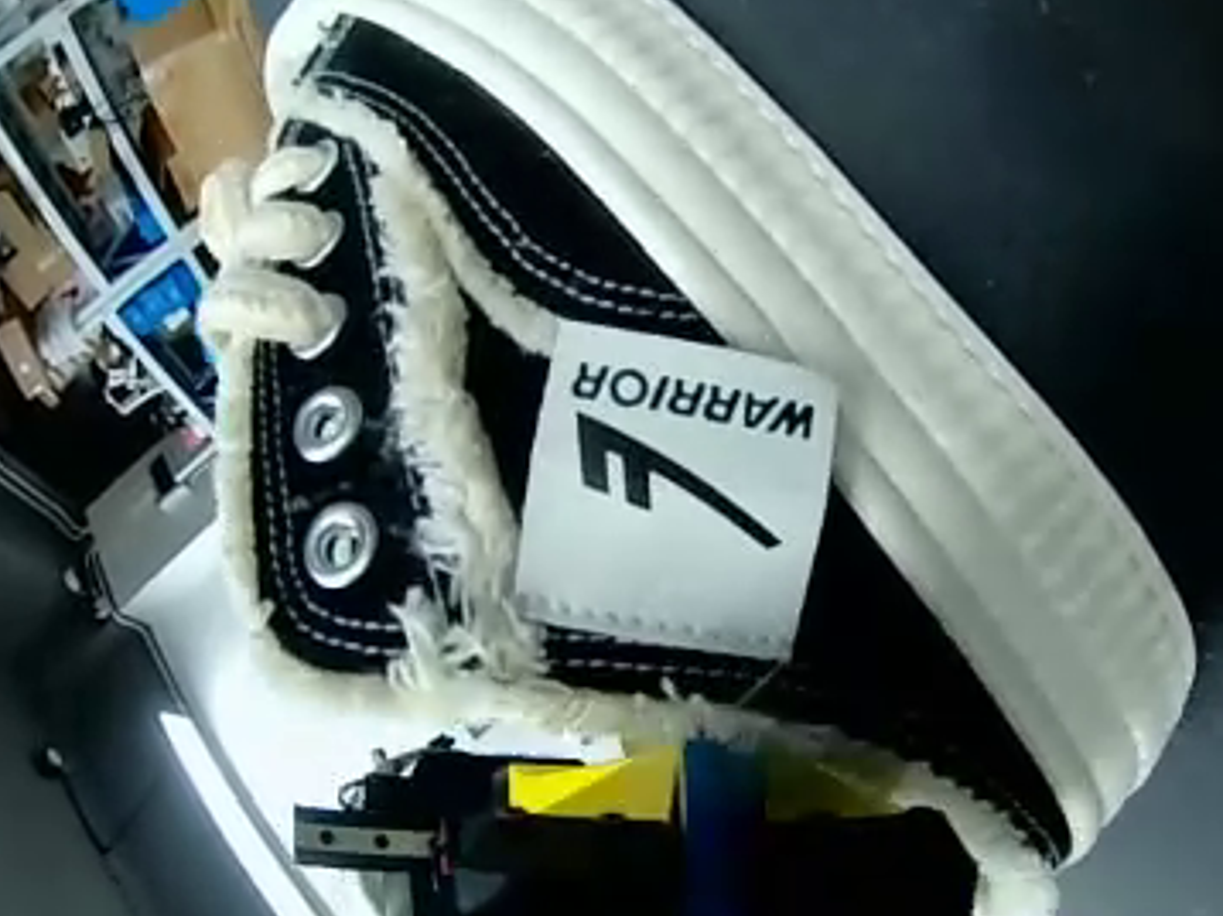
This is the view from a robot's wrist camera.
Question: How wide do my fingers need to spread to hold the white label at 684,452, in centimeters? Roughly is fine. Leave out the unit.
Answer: 4

